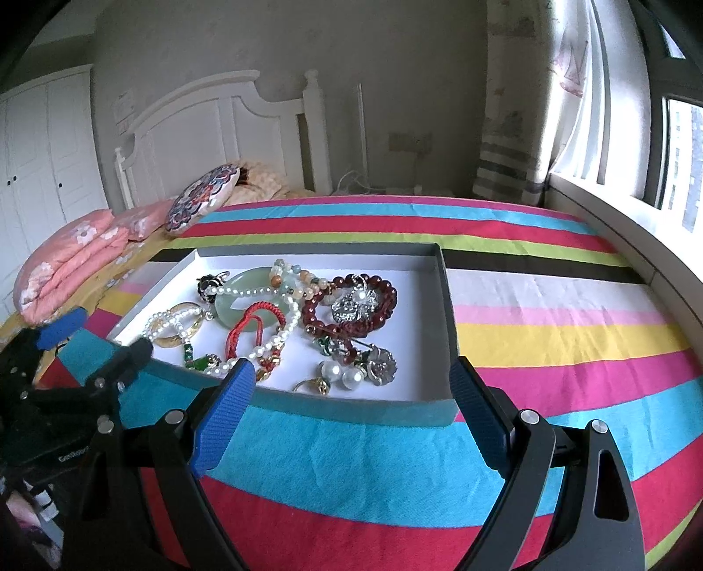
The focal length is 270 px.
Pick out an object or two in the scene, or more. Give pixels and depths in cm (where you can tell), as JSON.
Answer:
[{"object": "white headboard", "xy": [211, 123], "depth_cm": 101.3}, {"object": "patterned cushion", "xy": [202, 202], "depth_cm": 79.9}, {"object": "striped bedspread", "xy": [548, 343], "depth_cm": 17.6}, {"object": "pearl necklace", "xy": [273, 343]}, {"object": "dark red bead bracelet", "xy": [387, 302]}, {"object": "silver brooch", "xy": [351, 307], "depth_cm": 21.6}]

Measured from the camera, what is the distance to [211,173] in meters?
0.910

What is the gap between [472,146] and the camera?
929 mm

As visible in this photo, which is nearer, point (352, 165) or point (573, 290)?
point (573, 290)

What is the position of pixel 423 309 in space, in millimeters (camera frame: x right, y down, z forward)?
(58, 16, 220)

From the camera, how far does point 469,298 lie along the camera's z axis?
0.233 metres

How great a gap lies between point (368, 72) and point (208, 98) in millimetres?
780

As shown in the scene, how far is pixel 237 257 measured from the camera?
0.299 metres

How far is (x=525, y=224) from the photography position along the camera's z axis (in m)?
0.372

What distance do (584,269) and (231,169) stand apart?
111.4 centimetres

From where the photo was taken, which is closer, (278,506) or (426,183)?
(278,506)

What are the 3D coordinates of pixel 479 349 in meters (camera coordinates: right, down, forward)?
(0.094, 0.044, 0.184)

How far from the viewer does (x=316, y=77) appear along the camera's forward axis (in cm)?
85.2

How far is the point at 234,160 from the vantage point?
111.9 centimetres

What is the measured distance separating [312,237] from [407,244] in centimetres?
15.7

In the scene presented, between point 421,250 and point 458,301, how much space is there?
6.3 cm

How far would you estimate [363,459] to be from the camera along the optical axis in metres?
0.128
